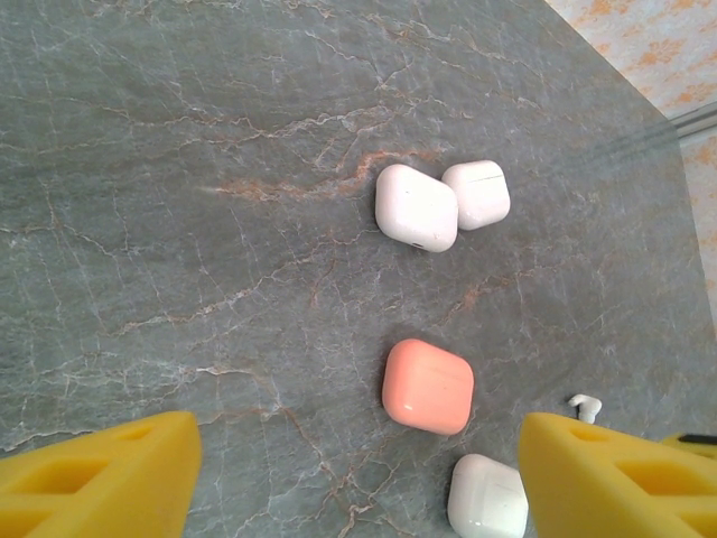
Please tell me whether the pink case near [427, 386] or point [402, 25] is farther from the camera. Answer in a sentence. Of the pink case near [427, 386] and point [402, 25], the more remote from the camera is point [402, 25].
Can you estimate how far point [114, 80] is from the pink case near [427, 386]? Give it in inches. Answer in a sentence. The straight-line distance between the pink case near [427, 386] and point [114, 80] is 7.9 inches.
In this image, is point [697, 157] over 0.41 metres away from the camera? Yes.
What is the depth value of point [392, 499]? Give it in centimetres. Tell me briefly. Looking through the camera, point [392, 499] is about 22.8 centimetres away.
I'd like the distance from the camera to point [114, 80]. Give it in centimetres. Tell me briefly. The camera is separated from point [114, 80] by 18.0 centimetres.
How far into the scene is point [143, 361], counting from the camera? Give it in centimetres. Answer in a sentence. From the viewpoint of this photo, point [143, 361] is 16.8 centimetres away.
